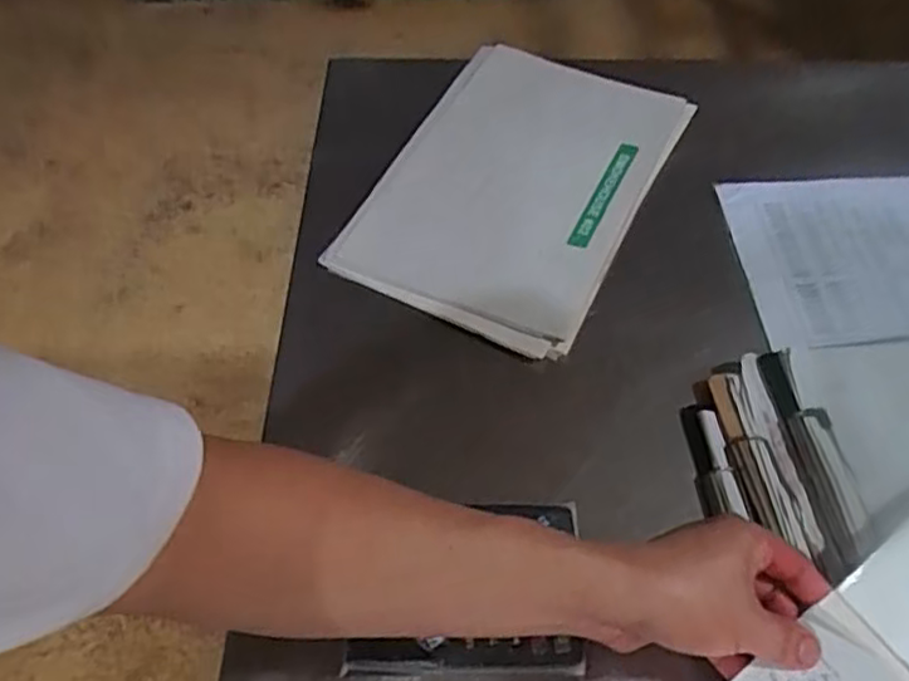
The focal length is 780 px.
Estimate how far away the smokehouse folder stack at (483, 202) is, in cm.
75.2
